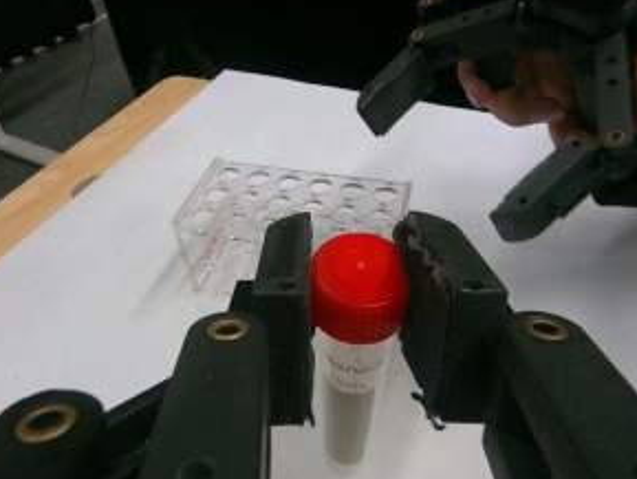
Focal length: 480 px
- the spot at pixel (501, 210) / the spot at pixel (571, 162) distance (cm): 3
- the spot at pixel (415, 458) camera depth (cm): 28
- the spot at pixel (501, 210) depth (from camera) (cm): 17
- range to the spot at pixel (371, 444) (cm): 29
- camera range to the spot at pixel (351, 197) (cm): 34
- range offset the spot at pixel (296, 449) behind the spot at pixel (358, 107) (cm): 5
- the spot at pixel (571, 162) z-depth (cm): 17
